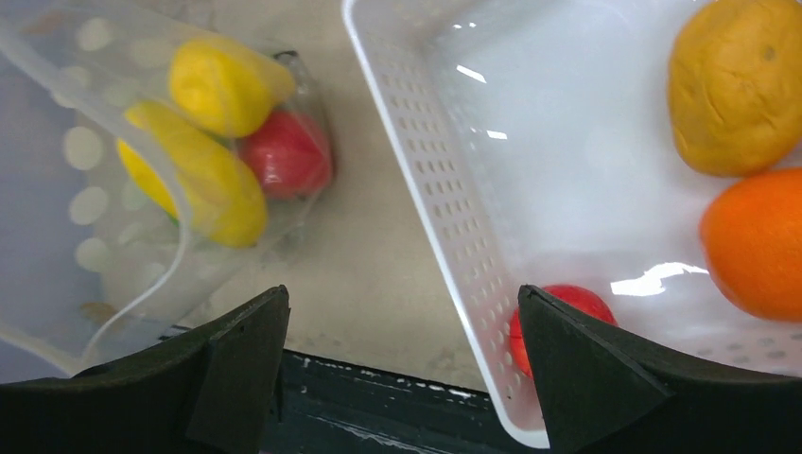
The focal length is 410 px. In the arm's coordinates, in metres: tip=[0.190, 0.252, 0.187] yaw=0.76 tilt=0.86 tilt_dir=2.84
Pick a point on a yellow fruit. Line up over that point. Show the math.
Yellow fruit: at (736, 56)
Spot straight below the gripper: (523, 248)
Error right in the image ≈ 0.109 m
Error up in the image ≈ 0.100 m
Image right, in the arm's axes = (cos(yaw), sin(yaw)) = (cos(0.76), sin(0.76)) = (0.725, 0.689)
Image up, in the arm's axes = (-sin(yaw), cos(yaw)) = (-0.689, 0.725)
Move = error right * image right + error up * image up = 0.109 * (0.725, 0.689) + 0.100 * (-0.689, 0.725) = (0.010, 0.148) m
Goal = tip + move = (0.190, 0.252) + (0.010, 0.148) = (0.200, 0.400) m
Length of the move = sqrt(0.010^2 + 0.148^2) = 0.148 m
Lined up already (within 0.02 m)? 0.148 >= 0.02, so no
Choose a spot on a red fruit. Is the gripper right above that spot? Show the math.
Red fruit: at (285, 153)
Spot straight below the gripper: (523, 248)
Error right in the image ≈ -0.160 m
Error up in the image ≈ 0.070 m
Image right, in the arm's axes = (cos(yaw), sin(yaw)) = (cos(0.76), sin(0.76)) = (0.725, 0.689)
Image up, in the arm's axes = (-sin(yaw), cos(yaw)) = (-0.689, 0.725)
Move = error right * image right + error up * image up = -0.160 * (0.725, 0.689) + 0.070 * (-0.689, 0.725) = (-0.164, -0.059) m
Goal = tip + move = (0.190, 0.252) + (-0.164, -0.059) = (0.026, 0.193) m
Length of the move = sqrt((-0.164)^2 + (-0.059)^2) = 0.174 m
Lined up (within 0.02 m)? 0.174 >= 0.02, so no
